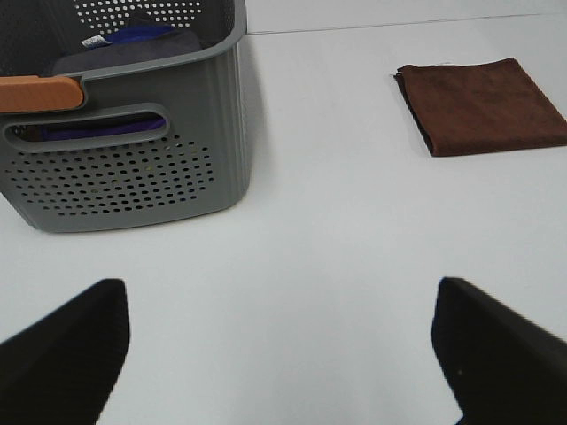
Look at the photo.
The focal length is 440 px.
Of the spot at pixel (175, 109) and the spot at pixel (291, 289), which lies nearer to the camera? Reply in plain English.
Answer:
Between the spot at pixel (291, 289) and the spot at pixel (175, 109), the nearer to the camera turns out to be the spot at pixel (175, 109).
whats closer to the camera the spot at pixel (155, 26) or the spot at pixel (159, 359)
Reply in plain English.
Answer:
In the comparison between the spot at pixel (155, 26) and the spot at pixel (159, 359), the closer to the camera is the spot at pixel (159, 359).
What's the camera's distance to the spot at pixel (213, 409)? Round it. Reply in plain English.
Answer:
The range from the camera to the spot at pixel (213, 409) is 33 cm.
